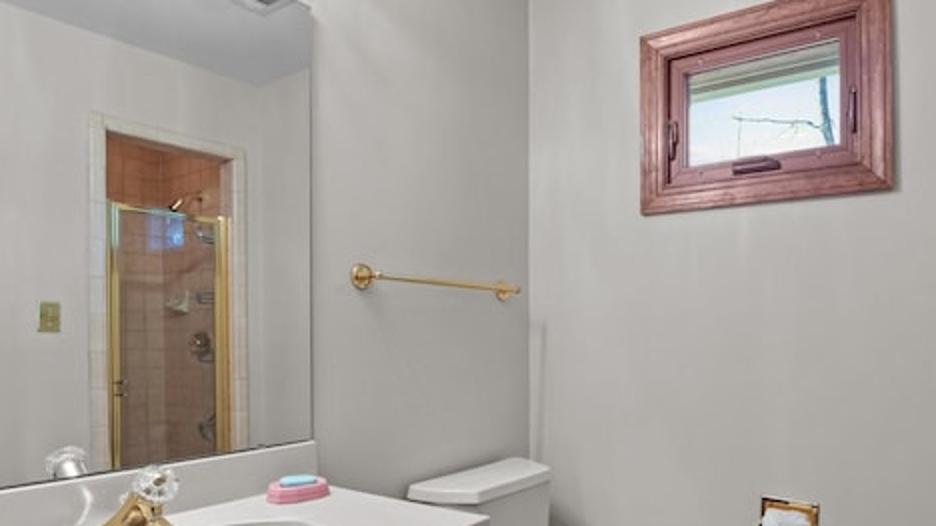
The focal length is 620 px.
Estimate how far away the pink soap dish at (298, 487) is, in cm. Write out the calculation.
Opposite edges: (266, 493), (329, 484)
True size: about 13.5 cm
Size in the image = sqrt((329 - 266)^2 + (493 - 484)^2) = 64 px
Distance = focal length * true size / size in the image = 620 * 13.5 / 64 = 130.8 cm
